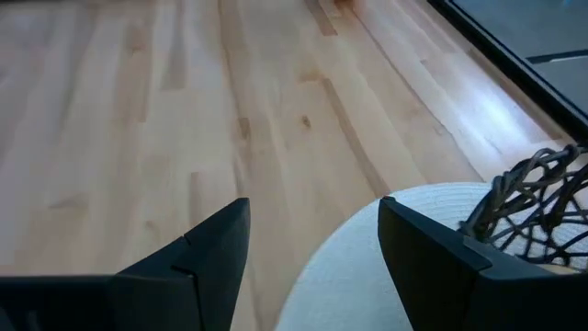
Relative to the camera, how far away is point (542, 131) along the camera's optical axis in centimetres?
33.3

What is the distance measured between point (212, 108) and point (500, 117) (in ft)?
1.097

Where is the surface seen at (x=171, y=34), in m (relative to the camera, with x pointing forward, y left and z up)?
(0.446, 0.182, 0.197)

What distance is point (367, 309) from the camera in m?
0.214

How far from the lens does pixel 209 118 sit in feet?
1.105

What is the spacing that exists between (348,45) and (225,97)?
0.203 m

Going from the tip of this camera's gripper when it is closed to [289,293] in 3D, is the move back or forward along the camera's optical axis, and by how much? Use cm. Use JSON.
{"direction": "forward", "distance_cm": 11.1}

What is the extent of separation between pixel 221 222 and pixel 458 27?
1.751 feet

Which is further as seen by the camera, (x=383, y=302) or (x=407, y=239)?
(x=383, y=302)

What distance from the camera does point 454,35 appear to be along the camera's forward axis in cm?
46.2

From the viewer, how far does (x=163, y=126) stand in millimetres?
329

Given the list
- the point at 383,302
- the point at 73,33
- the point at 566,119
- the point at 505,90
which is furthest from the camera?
the point at 73,33

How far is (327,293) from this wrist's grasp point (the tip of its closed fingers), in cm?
13.5

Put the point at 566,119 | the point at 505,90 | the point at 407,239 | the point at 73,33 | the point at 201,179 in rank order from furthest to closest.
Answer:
the point at 73,33, the point at 505,90, the point at 566,119, the point at 201,179, the point at 407,239

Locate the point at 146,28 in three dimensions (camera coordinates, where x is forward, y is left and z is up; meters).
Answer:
(0.458, 0.225, 0.212)

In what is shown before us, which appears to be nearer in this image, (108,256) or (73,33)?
(108,256)

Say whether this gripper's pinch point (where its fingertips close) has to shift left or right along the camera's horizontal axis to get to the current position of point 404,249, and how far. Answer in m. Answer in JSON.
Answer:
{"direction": "right", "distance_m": 0.022}

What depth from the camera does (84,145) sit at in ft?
1.018

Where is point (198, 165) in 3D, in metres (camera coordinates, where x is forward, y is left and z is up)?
(0.295, 0.092, 0.000)

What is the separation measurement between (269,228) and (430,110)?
0.237m

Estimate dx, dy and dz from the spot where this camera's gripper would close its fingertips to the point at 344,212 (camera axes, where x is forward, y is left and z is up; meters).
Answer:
(0.155, -0.035, -0.022)

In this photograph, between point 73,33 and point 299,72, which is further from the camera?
point 73,33

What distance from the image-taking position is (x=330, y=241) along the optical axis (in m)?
0.245

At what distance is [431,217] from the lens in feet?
0.854

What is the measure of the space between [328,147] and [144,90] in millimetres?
237

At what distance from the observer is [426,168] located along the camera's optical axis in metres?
0.297

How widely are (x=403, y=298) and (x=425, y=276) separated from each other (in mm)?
16
